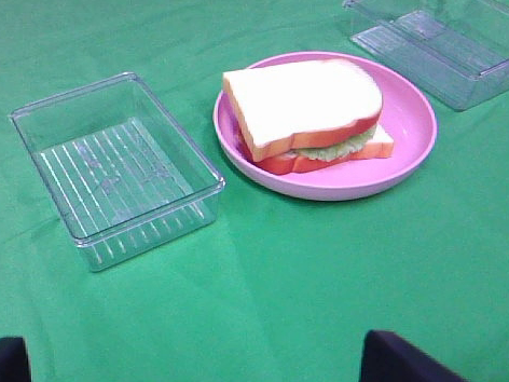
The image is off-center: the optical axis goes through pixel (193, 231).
Where in 3D space is the white bread slice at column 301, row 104, relative to the camera? Use the camera axes x right, y up, z backward and give the answer in centimetres.
Answer: (10.0, 11.7, -49.1)
